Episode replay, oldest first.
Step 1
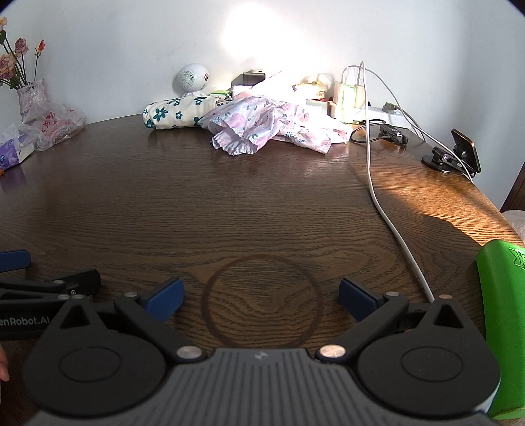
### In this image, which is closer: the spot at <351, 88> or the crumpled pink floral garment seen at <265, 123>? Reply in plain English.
The crumpled pink floral garment seen at <265, 123> is in front.

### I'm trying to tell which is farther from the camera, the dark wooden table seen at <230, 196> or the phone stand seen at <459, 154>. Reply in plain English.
The phone stand is the farther one.

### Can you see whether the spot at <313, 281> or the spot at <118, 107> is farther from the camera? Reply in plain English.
Probably the spot at <118, 107>.

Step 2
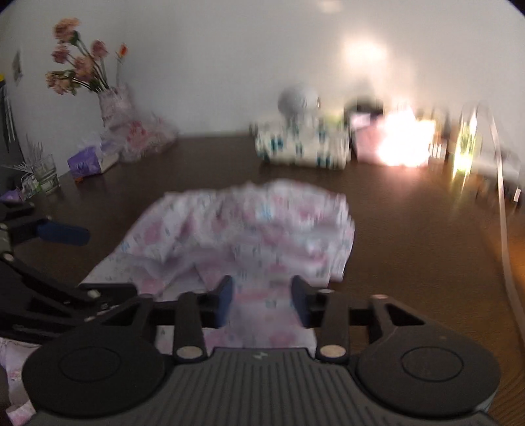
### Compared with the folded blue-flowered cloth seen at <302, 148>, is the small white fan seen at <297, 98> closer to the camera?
Nope.

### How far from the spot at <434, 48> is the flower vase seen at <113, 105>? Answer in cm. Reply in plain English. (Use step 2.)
About 97.1 cm apart.

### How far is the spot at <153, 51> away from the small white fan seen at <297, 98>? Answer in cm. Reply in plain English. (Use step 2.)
51.6 cm

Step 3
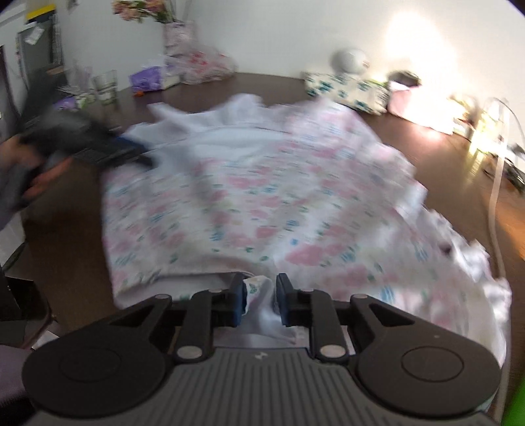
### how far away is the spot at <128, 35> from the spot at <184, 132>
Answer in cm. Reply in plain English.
~126.3 cm

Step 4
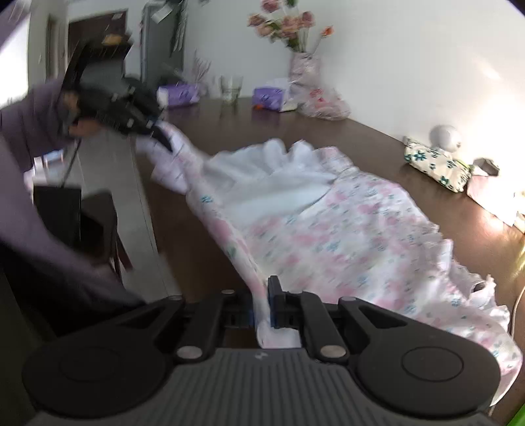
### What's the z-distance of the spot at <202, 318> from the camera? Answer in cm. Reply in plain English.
Depth: 7.5 cm.

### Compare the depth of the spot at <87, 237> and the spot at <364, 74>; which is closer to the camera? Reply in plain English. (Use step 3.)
That would be the spot at <87, 237>.

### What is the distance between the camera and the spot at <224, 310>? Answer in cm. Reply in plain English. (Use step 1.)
Approximately 14.6 cm.

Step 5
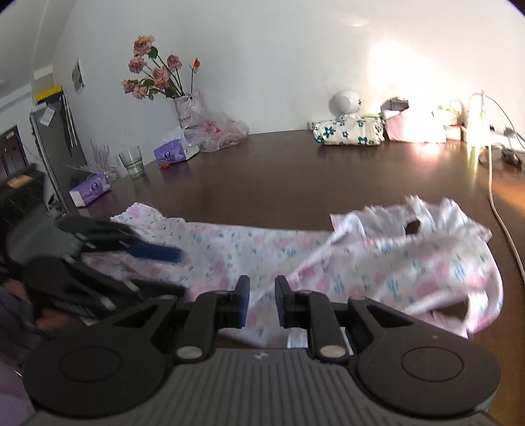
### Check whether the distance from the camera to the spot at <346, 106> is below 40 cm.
Nope.

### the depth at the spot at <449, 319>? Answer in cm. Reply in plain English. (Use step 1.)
About 6.6 cm from the camera.

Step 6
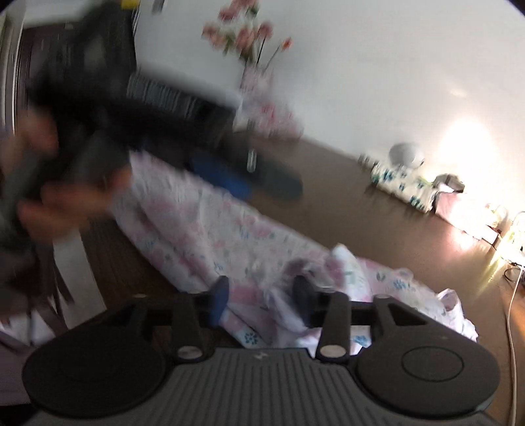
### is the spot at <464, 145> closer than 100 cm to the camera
Yep.

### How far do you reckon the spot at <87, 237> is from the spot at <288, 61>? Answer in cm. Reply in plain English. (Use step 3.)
It's about 75.5 cm.

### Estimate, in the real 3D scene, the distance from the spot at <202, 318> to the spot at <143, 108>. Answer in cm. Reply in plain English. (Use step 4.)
It's about 29.8 cm.

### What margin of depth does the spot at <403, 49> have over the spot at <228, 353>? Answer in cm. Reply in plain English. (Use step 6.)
Depth difference is 49.6 cm.

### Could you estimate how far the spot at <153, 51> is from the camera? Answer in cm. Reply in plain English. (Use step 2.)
58.6 cm, roughly.

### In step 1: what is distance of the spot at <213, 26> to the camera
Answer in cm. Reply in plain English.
The spot at <213, 26> sits about 47.8 cm away.

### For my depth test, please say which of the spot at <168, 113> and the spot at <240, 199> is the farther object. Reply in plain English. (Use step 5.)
The spot at <168, 113>.

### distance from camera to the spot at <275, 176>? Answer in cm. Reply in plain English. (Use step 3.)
About 22.2 cm.

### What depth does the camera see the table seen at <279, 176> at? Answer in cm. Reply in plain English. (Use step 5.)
Somewhere near 46.5 cm.

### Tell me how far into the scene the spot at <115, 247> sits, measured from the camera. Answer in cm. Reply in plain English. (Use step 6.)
It's about 24.2 cm away.

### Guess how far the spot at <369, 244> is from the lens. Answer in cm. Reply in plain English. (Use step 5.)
It's 21.8 cm away.

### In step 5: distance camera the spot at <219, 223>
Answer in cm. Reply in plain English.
It's about 35.9 cm away.

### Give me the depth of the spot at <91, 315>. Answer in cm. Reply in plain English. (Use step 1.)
6.4 cm or so.

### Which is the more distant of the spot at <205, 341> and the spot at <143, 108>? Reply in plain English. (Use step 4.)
The spot at <143, 108> is further.

